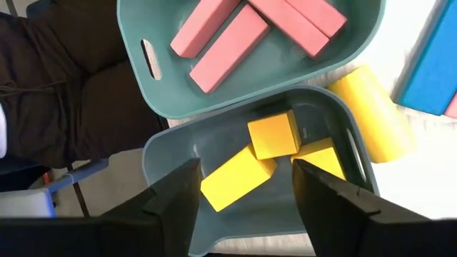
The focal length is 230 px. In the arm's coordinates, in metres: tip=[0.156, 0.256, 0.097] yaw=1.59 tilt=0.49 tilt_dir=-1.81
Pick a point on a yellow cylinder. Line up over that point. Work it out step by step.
Yellow cylinder: at (386, 131)
Going straight down, the gripper lands at: (284, 136)
Error right in the image ≈ 0.060 m
Error up in the image ≈ 0.008 m
Image right, in the arm's axes = (cos(yaw), sin(yaw)) = (cos(1.59), sin(1.59)) = (-0.019, 1.000)
Image up, in the arm's axes = (-sin(yaw), cos(yaw)) = (-1.000, -0.019)
Move = error right × image right + error up × image up = 0.060 × (-0.019, 1.000) + 0.008 × (-1.000, -0.019) = (-0.009, 0.060) m
Goal = tip + move = (0.156, 0.256) + (-0.009, 0.060) = (0.147, 0.316) m
Distance to move = √((-0.009)² + 0.060²) = 0.061 m
Lined up before the move (within 0.02 m)? 0.061 ≥ 0.02, so no
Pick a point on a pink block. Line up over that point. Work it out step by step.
Pink block: at (210, 14)
Going straight down, the gripper lands at: (284, 136)
Error right in the image ≈ -0.061 m
Error up in the image ≈ 0.085 m
Image right, in the arm's axes = (cos(yaw), sin(yaw)) = (cos(1.59), sin(1.59)) = (-0.019, 1.000)
Image up, in the arm's axes = (-sin(yaw), cos(yaw)) = (-1.000, -0.019)
Move = error right × image right + error up × image up = -0.061 × (-0.019, 1.000) + 0.085 × (-1.000, -0.019) = (-0.084, -0.063) m
Goal = tip + move = (0.156, 0.256) + (-0.084, -0.063) = (0.072, 0.193) m
Distance to move = √((-0.084)² + (-0.063)²) = 0.105 m
Lined up before the move (within 0.02 m)? 0.105 ≥ 0.02, so no
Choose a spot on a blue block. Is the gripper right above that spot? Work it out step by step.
Blue block: at (425, 96)
Going straight down, the gripper lands at: (284, 136)
Error right in the image ≈ 0.080 m
Error up in the image ≈ 0.029 m
Image right, in the arm's axes = (cos(yaw), sin(yaw)) = (cos(1.59), sin(1.59)) = (-0.019, 1.000)
Image up, in the arm's axes = (-sin(yaw), cos(yaw)) = (-1.000, -0.019)
Move = error right × image right + error up × image up = 0.080 × (-0.019, 1.000) + 0.029 × (-1.000, -0.019) = (-0.031, 0.079) m
Goal = tip + move = (0.156, 0.256) + (-0.031, 0.079) = (0.125, 0.335) m
Distance to move = √((-0.031)² + 0.079²) = 0.085 m
Lined up (within 0.02 m)? 0.085 ≥ 0.02, so no
